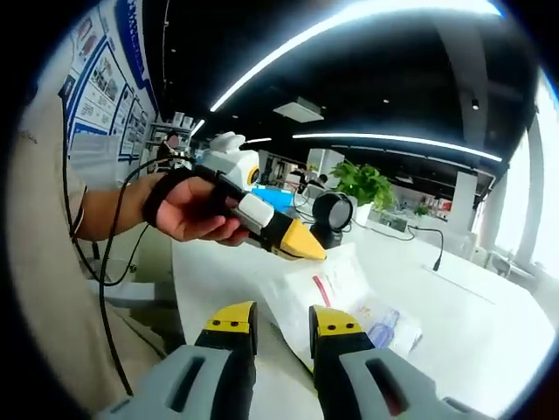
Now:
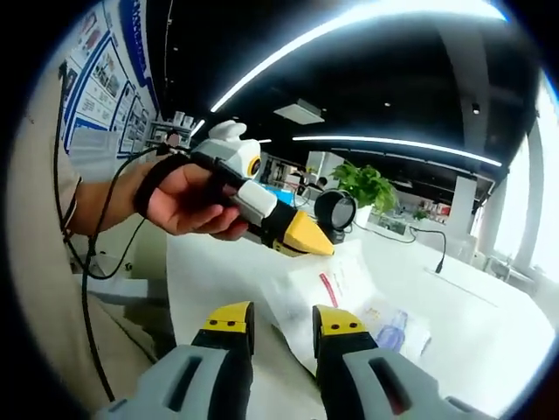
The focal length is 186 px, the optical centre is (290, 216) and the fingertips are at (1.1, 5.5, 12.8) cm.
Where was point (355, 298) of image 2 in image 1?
[348, 297]
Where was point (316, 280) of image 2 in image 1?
[310, 282]
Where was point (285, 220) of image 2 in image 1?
[281, 230]
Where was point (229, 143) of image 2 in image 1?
[229, 156]
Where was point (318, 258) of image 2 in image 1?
[311, 262]
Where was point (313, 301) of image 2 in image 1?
[308, 301]
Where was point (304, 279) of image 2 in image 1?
[299, 281]
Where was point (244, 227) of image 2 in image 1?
[245, 234]
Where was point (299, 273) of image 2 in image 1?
[294, 275]
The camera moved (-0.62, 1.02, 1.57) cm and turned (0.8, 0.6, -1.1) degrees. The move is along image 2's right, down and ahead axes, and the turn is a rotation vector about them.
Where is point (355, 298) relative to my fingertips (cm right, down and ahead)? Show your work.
Match in image 1: (348, 297)
Lens distortion: too large to triangulate
Depth ≈ 17.7 cm
Right of the camera ≈ 7.1 cm
Down from the camera ≈ 8.9 cm
Offset = (right, down, depth) - fingertips = (7.1, 8.9, 17.7) - (1.1, 5.5, 12.8) = (6.0, 3.4, 4.9) cm
Would the fingertips close on that exact spot? no
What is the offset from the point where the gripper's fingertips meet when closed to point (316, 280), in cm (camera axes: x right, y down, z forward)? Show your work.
Match in image 1: (310, 282)
Lens distortion: small
With the camera's turn undone = (310, 282) rotated by (-0.8, -0.6, 1.1) degrees = (307, 285)
Parallax in x = 307 - 316 = -9 px, too small to triangulate
Depth ≈ 15.0 cm
Right of the camera ≈ 2.2 cm
Down from the camera ≈ 5.5 cm
Offset = (right, down, depth) - fingertips = (2.2, 5.5, 15.0) - (1.1, 5.5, 12.8) = (1.1, 0.0, 2.2) cm
Would the fingertips close on that exact spot? no
